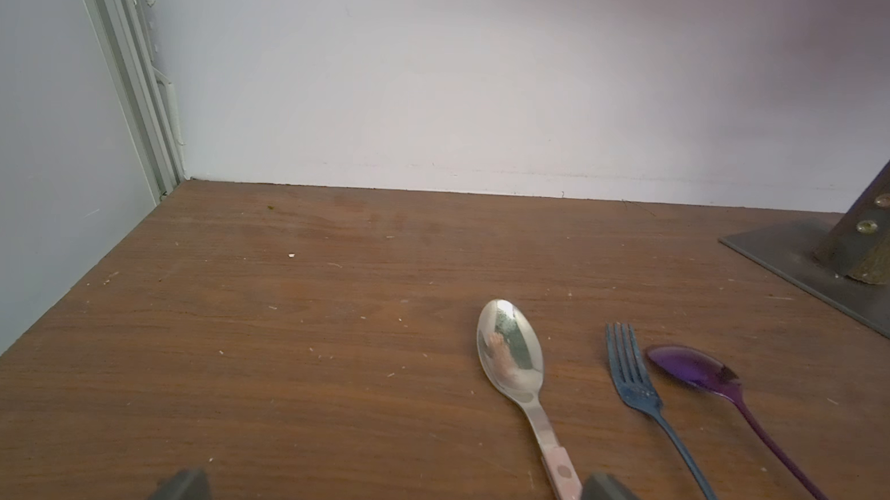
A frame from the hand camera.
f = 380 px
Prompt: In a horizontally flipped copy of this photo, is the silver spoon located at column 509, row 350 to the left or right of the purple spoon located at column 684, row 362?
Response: Right.

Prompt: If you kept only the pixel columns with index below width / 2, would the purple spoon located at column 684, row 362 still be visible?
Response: No.

